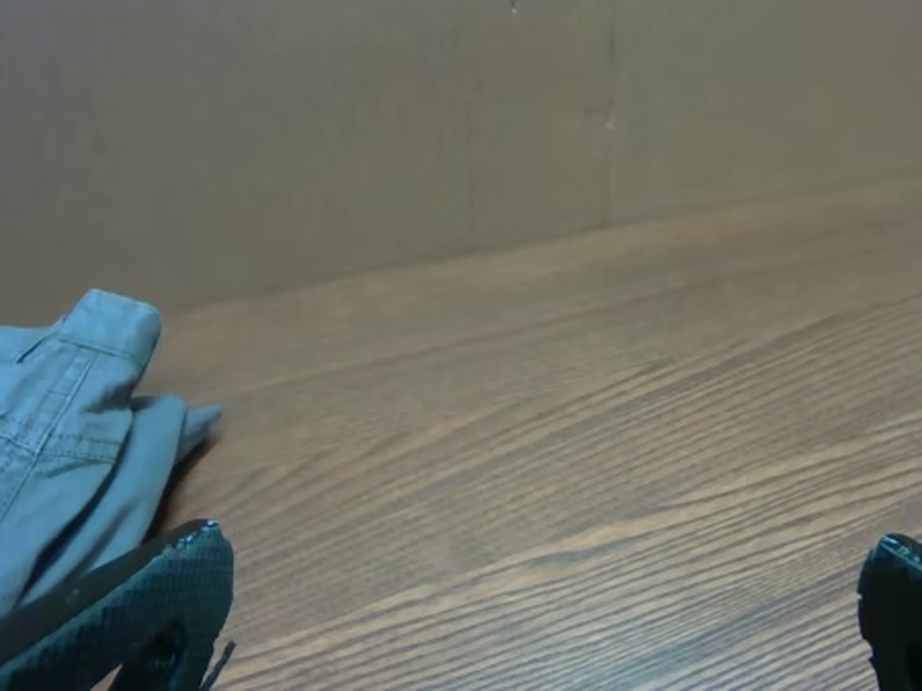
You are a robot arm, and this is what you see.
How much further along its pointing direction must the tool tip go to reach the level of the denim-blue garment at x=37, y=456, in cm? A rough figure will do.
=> 15
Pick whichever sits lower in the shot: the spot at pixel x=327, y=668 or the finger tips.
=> the spot at pixel x=327, y=668
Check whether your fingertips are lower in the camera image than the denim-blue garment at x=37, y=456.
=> yes
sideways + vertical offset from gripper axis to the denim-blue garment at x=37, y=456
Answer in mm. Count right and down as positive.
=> -217, 101
